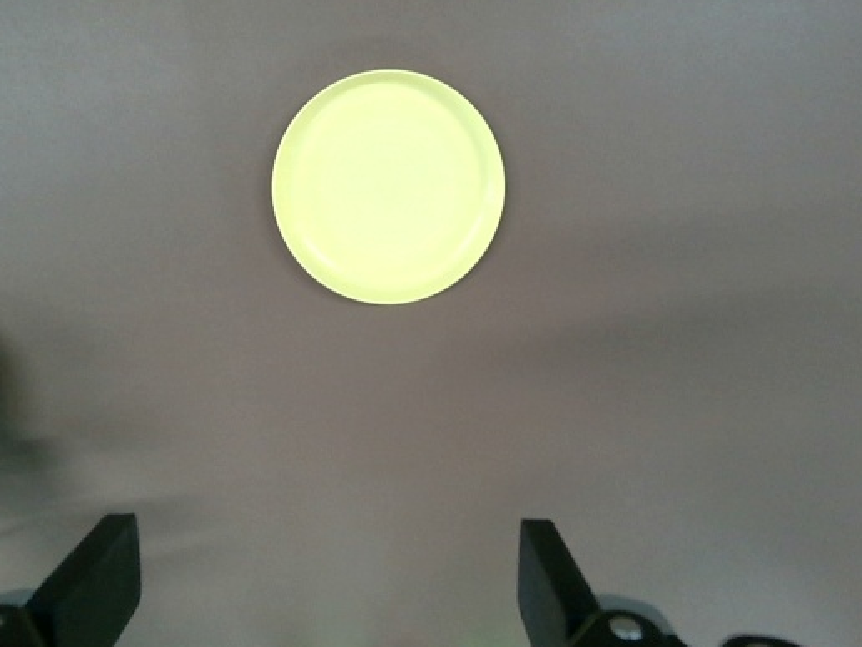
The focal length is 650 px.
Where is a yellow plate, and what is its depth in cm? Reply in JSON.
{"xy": [386, 189], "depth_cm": 52.4}
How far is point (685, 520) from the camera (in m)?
0.612
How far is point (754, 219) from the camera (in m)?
0.539
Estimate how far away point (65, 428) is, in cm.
57.3
